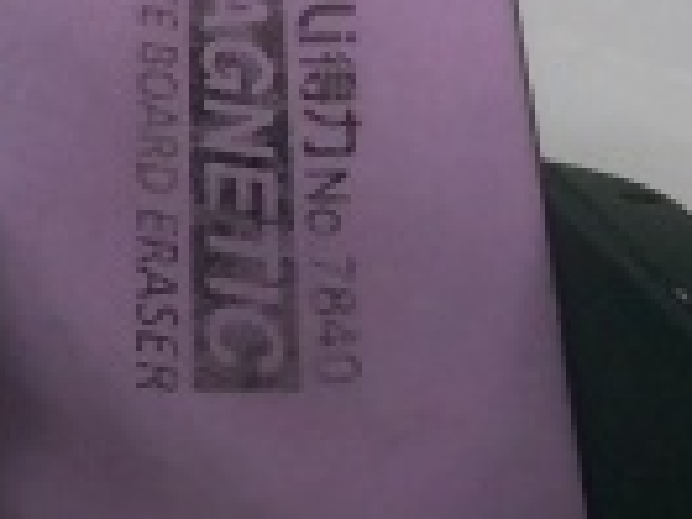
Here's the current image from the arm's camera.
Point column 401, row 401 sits 9 cm from the camera.
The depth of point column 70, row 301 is 9 cm.
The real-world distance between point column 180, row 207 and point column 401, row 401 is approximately 2 cm.
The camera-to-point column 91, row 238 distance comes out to 9 cm.
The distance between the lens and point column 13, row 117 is 9 cm.
